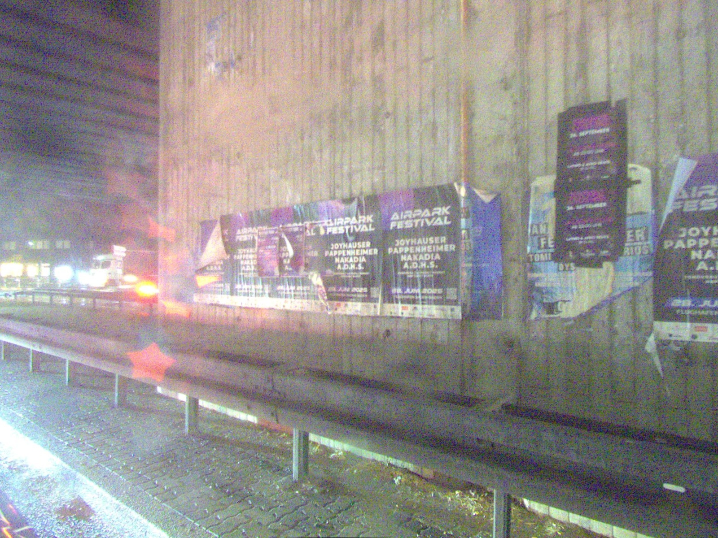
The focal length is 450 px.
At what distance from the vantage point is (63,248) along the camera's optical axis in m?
55.3

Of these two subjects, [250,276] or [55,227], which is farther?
[55,227]

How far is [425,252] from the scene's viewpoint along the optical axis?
293 cm

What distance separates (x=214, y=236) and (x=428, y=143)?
7.65 ft

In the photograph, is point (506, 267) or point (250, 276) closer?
point (506, 267)

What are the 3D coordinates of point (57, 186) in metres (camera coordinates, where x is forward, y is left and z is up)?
(17.38, 12.03, 3.20)

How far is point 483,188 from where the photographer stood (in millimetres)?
2776

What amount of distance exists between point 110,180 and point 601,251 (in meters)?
18.1

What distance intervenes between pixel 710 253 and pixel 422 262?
4.74 feet

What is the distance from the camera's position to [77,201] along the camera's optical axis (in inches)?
804

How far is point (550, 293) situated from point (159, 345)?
7898 millimetres

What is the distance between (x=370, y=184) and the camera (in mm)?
3207

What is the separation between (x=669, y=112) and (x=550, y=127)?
1.71 ft

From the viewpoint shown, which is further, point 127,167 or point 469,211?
point 127,167

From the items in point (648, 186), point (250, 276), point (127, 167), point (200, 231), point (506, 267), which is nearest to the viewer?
point (648, 186)

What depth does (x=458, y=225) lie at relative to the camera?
280 cm

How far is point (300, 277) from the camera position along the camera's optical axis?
363cm

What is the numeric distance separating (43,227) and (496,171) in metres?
67.7

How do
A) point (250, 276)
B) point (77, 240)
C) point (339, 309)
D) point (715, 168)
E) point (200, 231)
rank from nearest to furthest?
point (715, 168) < point (339, 309) < point (250, 276) < point (200, 231) < point (77, 240)

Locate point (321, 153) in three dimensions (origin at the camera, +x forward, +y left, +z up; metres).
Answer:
(3.50, 0.29, 0.88)

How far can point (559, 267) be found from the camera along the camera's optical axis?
8.14 ft

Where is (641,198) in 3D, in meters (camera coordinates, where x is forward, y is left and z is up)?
(2.23, -1.37, 0.33)

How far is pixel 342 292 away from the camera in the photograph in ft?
11.0
